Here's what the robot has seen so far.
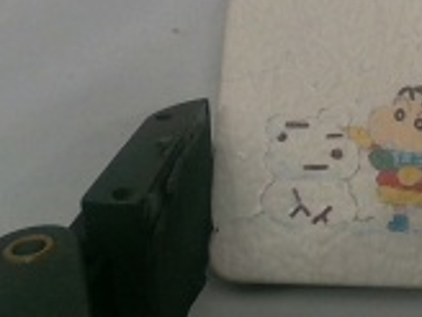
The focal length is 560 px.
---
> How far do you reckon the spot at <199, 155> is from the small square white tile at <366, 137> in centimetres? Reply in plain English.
Between the spot at <199, 155> and the small square white tile at <366, 137>, the distance is 2.7 cm.
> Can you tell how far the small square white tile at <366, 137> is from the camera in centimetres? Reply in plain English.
The distance between the lens and the small square white tile at <366, 137> is 8.8 cm.
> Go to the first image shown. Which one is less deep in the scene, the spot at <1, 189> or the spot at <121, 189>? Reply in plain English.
Between the spot at <1, 189> and the spot at <121, 189>, the one that comes first in depth is the spot at <121, 189>.
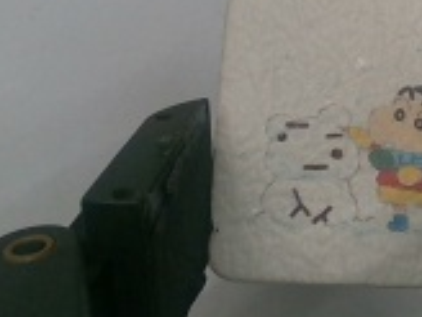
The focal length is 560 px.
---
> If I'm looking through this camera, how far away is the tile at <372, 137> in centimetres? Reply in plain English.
The distance between the lens and the tile at <372, 137> is 8.8 cm.
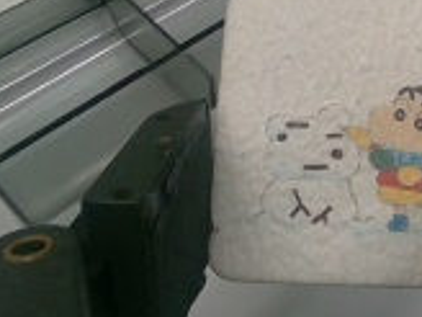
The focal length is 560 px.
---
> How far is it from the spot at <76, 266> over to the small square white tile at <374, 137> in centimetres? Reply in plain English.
The spot at <76, 266> and the small square white tile at <374, 137> sit about 4.9 cm from each other.
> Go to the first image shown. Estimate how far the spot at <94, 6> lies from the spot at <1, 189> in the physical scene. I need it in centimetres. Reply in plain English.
The Euclidean distance from the spot at <1, 189> to the spot at <94, 6> measures 4.2 cm.
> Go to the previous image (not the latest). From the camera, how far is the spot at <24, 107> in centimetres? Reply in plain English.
The range from the camera to the spot at <24, 107> is 16.9 cm.
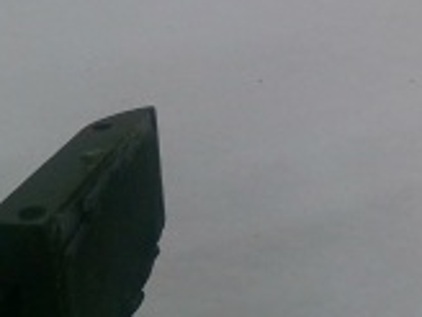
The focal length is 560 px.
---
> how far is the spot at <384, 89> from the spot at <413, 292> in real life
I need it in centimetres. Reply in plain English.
Straight-line distance, the spot at <413, 292> to the spot at <384, 89>: 7.1 cm.
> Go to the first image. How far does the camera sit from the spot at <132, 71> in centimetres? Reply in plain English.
Along the camera's viewing axis, the spot at <132, 71> is 11.9 cm out.
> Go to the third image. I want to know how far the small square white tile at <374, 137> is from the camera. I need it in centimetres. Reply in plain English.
Seen from the camera, the small square white tile at <374, 137> lies at a depth of 8.8 cm.
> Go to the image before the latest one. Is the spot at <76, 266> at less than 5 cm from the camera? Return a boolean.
false
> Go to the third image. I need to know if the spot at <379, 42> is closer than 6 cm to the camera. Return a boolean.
false
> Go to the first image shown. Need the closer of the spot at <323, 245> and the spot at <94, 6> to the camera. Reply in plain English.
In the comparison between the spot at <323, 245> and the spot at <94, 6>, the closer to the camera is the spot at <323, 245>.
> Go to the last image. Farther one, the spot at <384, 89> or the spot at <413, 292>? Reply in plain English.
In terms of distance to the camera, between the spot at <384, 89> and the spot at <413, 292> the larger belongs to the spot at <384, 89>.
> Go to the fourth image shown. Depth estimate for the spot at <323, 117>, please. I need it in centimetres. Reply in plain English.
The range from the camera to the spot at <323, 117> is 17.9 cm.
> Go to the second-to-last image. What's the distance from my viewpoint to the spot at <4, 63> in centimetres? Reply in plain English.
The image puts the spot at <4, 63> at a depth of 19.3 cm.
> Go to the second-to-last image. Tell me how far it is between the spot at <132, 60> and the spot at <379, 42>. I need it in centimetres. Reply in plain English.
The actual distance between the spot at <132, 60> and the spot at <379, 42> is close to 12.0 cm.
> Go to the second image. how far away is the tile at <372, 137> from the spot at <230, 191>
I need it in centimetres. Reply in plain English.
The segment joining the spot at <230, 191> and the tile at <372, 137> has a length of 2.5 cm.
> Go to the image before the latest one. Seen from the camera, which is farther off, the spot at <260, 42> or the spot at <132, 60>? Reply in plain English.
For the spot at <260, 42> versus the spot at <132, 60>, the deeper object is the spot at <132, 60>.
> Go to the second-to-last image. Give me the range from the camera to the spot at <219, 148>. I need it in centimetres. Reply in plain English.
Along the camera's viewing axis, the spot at <219, 148> is 9.3 cm out.
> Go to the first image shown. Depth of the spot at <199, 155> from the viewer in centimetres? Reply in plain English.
The spot at <199, 155> sits 8.5 cm from the camera.
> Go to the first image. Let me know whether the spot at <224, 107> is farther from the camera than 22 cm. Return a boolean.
false
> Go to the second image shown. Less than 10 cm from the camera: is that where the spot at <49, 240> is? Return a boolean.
true
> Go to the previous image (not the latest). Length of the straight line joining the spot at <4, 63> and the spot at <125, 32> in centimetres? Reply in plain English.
Going straight from the spot at <4, 63> to the spot at <125, 32> covers 3.9 cm.
